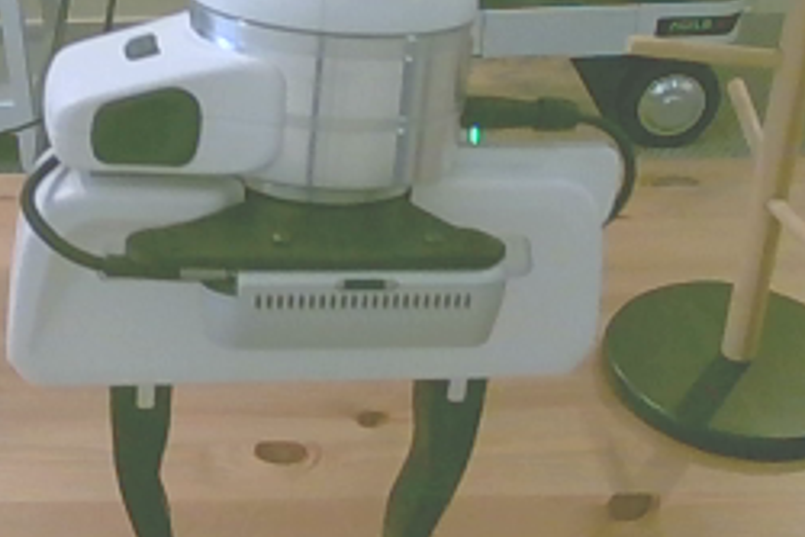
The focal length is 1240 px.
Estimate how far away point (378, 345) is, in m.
0.418
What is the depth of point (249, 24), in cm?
35.3
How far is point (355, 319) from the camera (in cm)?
41.4
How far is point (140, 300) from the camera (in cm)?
40.2
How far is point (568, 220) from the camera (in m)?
0.407
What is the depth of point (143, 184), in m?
0.375
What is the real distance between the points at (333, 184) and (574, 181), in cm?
8.4
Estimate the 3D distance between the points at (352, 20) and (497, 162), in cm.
7.5
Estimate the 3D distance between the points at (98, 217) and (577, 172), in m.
0.156
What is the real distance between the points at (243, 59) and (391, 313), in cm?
10.8
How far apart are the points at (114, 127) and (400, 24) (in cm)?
8.8
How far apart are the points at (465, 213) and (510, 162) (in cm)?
2.2
